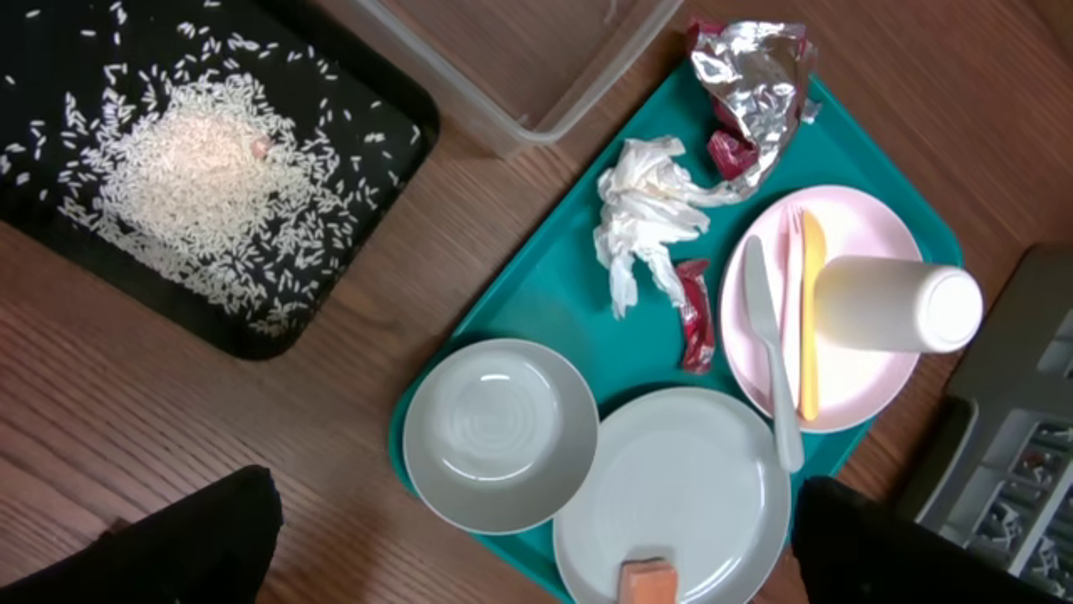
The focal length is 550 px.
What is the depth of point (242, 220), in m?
0.333
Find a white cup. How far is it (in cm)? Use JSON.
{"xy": [881, 306], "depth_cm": 36.9}
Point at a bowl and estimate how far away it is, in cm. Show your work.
Pixel: (500, 438)
Opposite edges: (403, 437), (597, 437)
Apparent span = 597 - 403 = 194 px
True span ≈ 12.2 cm
Depth = focal length × true span / apparent span = 550 × 12.2 / 194 = 34.6 cm
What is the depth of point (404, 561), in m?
0.370
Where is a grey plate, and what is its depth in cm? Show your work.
Pixel: (704, 487)
Opposite edges: (672, 388), (672, 562)
Apparent span = 562 - 388 = 174 px
True span ≈ 13.5 cm
Depth = focal length × true span / apparent span = 550 × 13.5 / 174 = 42.7 cm
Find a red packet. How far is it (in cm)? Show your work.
Pixel: (694, 314)
Opposite edges: (691, 261), (699, 373)
Apparent span = √((699 - 691)² + (373 - 261)²) = 112 px
True span ≈ 8.2 cm
Depth = focal length × true span / apparent span = 550 × 8.2 / 112 = 40.3 cm
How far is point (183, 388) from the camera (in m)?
0.334
